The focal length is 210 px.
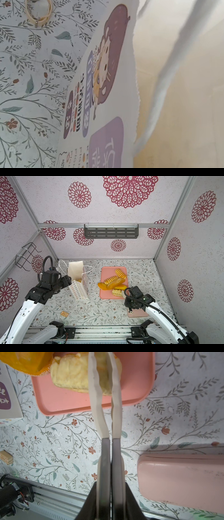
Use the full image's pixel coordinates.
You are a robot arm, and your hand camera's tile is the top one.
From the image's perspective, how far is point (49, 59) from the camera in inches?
15.64

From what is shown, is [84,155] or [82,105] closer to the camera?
[84,155]

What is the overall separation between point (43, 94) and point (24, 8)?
0.527ft

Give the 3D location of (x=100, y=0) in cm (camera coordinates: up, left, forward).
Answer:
(17.6, 2.6, 49.2)

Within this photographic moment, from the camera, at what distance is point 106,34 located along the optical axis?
0.17 meters

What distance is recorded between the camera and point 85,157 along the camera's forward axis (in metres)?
0.16

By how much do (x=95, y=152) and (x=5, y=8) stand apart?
0.37 m

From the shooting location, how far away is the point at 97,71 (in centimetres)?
17.1

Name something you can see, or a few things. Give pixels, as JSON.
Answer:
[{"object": "rubber ring", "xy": [40, 4]}]

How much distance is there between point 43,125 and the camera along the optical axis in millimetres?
351

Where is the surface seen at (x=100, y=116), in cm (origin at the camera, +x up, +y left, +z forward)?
(-2.1, 0.8, 14.4)

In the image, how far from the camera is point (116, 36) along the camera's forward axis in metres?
0.14

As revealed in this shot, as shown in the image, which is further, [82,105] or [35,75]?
[35,75]

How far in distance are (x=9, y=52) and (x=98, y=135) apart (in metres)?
0.30

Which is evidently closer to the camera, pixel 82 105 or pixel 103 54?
pixel 103 54

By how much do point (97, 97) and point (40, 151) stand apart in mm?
224

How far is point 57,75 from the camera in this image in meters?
0.39

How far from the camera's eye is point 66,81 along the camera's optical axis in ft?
1.29
